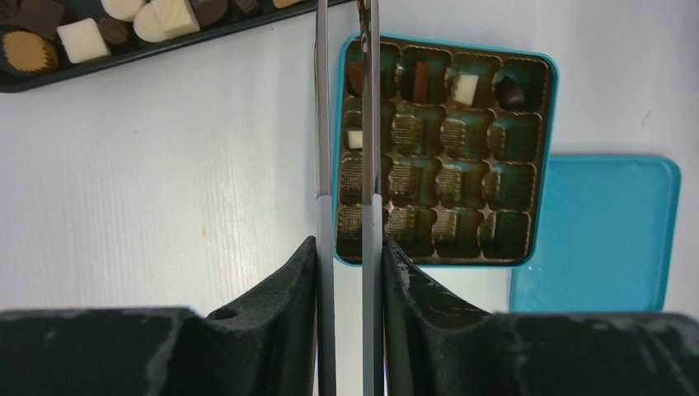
Seen from the wrist camera, if a straight sideways move brings the gripper against the teal square lid, which side of the teal square lid, left or right, gets touched? Return JSON.
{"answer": "left"}
To bring the teal square lid to the middle of the view, should the image content be dragged right or left? Return JSON.
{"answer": "left"}
